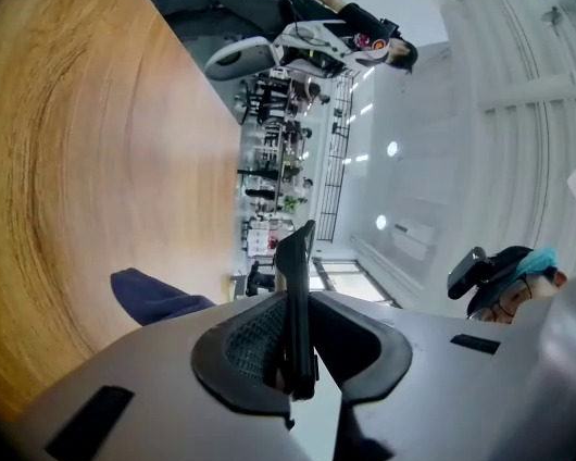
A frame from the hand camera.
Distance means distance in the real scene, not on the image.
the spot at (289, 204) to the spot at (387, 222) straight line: 5.1 meters
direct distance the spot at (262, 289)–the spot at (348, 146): 6.1 meters
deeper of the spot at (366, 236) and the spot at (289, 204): the spot at (366, 236)
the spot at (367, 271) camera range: 5.8 meters
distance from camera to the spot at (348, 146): 5.8 meters
